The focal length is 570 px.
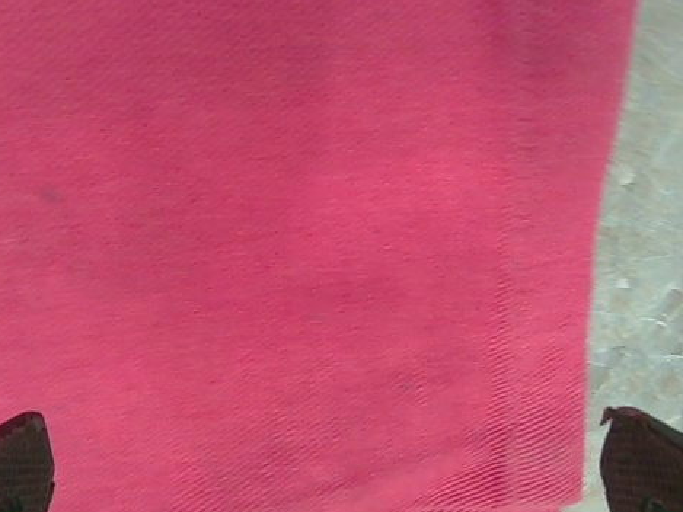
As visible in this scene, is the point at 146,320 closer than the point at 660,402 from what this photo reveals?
Yes

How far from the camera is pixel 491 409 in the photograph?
154mm

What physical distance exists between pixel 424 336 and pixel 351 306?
2.1cm

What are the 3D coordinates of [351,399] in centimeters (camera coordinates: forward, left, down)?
(14.3, -0.2, 3.5)

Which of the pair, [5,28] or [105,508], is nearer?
[5,28]

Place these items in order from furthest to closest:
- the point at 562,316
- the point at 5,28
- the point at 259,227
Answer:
the point at 562,316, the point at 259,227, the point at 5,28

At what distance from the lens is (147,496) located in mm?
141

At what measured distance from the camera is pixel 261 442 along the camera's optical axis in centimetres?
14.3

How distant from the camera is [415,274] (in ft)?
0.442

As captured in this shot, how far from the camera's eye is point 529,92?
0.124 metres

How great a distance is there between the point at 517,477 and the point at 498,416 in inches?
0.91

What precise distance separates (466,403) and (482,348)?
16mm

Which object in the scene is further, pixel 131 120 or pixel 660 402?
pixel 660 402

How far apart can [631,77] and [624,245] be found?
0.134 feet

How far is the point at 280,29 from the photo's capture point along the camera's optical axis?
0.109 m

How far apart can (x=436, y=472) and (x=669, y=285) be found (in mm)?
78

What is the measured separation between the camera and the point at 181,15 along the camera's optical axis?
4.10 inches

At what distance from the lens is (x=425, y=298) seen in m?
0.138

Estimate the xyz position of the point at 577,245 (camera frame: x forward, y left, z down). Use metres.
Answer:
(0.141, -0.057, -0.003)

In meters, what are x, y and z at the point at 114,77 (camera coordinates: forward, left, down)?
(0.106, 0.043, -0.034)

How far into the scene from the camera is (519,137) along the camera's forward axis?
0.419 feet

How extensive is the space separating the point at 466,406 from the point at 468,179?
61 mm

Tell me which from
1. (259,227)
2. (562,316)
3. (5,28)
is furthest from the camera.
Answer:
(562,316)
